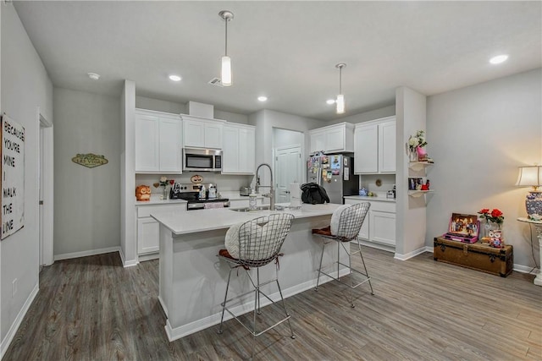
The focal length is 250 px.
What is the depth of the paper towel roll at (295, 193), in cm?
315.6
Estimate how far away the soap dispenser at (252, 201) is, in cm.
290.4
